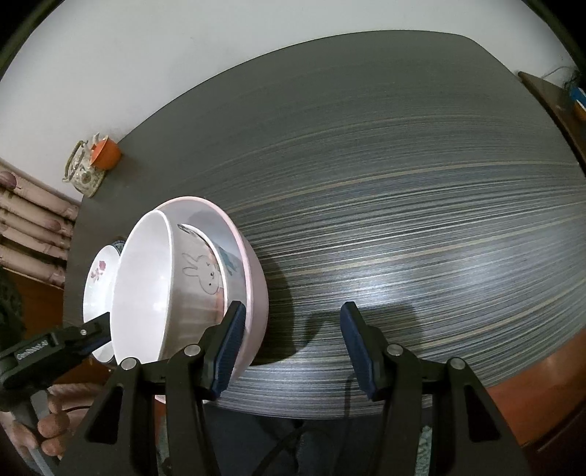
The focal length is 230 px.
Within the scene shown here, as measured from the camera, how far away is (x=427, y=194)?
0.173 meters

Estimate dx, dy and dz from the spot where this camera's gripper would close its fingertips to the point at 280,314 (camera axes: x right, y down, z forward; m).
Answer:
(-0.011, 0.021, 0.059)

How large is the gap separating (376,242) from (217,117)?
30.6cm

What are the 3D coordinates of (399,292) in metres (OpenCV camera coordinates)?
(0.085, 0.036, 0.162)

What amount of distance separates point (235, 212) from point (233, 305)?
147 millimetres

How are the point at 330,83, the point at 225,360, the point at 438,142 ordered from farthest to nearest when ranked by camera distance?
the point at 330,83
the point at 438,142
the point at 225,360

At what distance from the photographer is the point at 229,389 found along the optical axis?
18.2cm

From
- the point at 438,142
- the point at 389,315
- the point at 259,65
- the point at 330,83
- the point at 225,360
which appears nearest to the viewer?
the point at 225,360

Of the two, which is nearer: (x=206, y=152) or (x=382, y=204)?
(x=382, y=204)

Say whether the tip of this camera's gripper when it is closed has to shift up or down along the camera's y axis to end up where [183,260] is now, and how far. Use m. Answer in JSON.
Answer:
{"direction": "up", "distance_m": 0.030}

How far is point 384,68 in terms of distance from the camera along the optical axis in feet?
0.756

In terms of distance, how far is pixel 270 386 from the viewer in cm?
17.2

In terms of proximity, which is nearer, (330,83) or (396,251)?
(396,251)

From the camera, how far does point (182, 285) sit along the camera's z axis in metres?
0.096

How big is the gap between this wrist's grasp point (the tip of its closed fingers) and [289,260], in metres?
0.073

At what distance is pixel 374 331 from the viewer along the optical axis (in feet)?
0.284

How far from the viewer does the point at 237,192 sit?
0.783 feet

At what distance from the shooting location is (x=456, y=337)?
0.135 metres

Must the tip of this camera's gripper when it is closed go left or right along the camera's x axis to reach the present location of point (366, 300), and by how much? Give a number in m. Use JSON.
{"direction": "right", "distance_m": 0.058}

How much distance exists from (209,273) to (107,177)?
57.7cm

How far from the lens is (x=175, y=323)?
90mm

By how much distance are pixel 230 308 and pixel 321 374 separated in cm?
11.1

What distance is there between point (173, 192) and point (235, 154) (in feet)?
0.351

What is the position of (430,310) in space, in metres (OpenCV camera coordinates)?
(0.110, 0.050, 0.149)

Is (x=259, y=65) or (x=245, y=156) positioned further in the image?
(x=259, y=65)

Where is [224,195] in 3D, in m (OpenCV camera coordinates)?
(-0.077, -0.060, 0.244)

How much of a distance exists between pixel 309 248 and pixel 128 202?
355 mm
